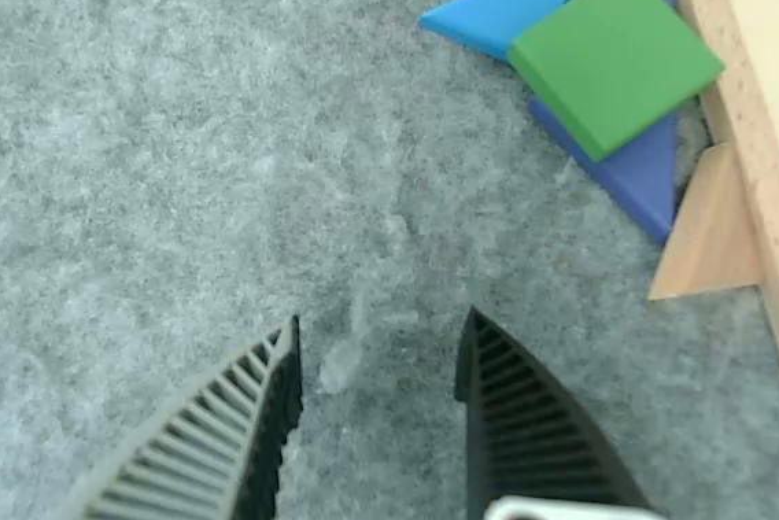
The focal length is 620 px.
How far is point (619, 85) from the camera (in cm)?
14.2
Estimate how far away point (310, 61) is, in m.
0.16
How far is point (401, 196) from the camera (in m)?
0.15
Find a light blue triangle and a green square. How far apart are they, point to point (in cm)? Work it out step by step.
Light blue triangle: pixel (483, 19), depth: about 15.4 cm
Green square: pixel (613, 61), depth: about 14.4 cm
Difference in the image plane: about 3.1 cm
Depth difference = 15.4 - 14.4 = 1.0 cm
Total distance = sqrt(difference in the image plane^2 + depth difference^2) = sqrt(3.1^2 + 1.0^2) = 3.3 cm
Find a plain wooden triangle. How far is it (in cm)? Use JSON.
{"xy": [712, 253], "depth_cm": 13.7}
